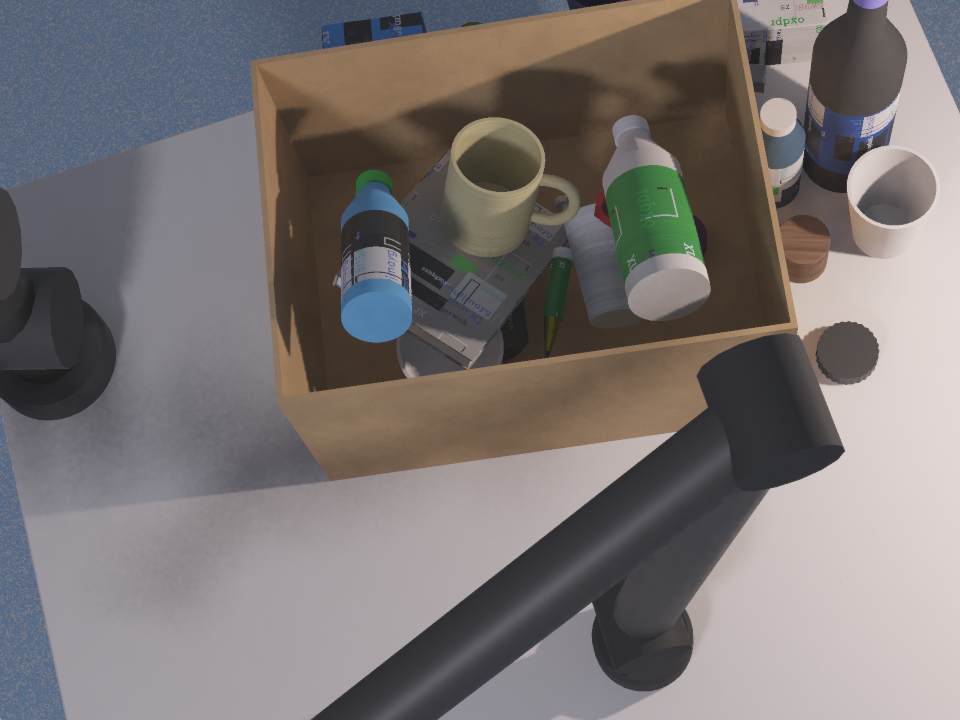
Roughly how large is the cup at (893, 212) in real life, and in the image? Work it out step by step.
Actual span: about 9.9 cm
Opposite edges: (893, 146), (893, 256)
Span in pixels = 256 - 146 = 110 px
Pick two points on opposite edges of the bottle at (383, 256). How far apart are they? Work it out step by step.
Actual span: about 5.3 cm
Opposite edges: (341, 256), (409, 256)
Span in pixels = 409 - 341 = 68 px
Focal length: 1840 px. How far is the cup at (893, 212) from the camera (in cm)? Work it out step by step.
Depth = focal length * actual span / span in pixels = 1840 * 9.9 / 110 = 165.6 cm
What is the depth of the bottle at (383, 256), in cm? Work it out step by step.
Depth = focal length * actual span / span in pixels = 1840 * 5.3 / 68 = 143.4 cm
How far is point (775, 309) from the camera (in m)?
1.492
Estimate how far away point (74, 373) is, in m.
1.643
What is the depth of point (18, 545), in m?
2.379
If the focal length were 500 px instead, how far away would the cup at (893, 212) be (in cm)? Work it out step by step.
Depth = focal length * actual span / span in pixels = 500 * 9.9 / 110 = 45.0 cm
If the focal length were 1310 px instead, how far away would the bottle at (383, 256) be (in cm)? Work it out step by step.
Depth = focal length * actual span / span in pixels = 1310 * 5.3 / 68 = 102.1 cm
